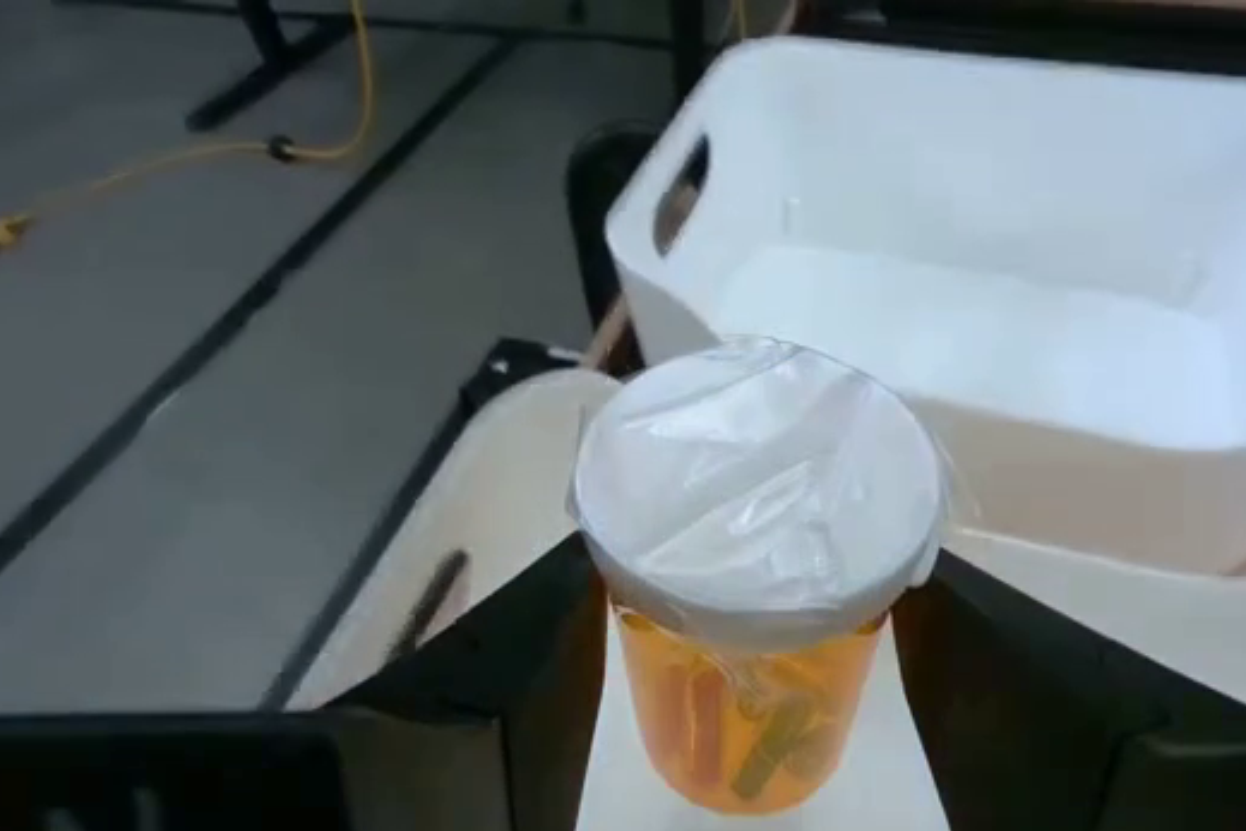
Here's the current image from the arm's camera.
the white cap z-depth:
9.2 centimetres
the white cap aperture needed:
4.3 centimetres
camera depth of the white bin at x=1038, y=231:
28.6 centimetres
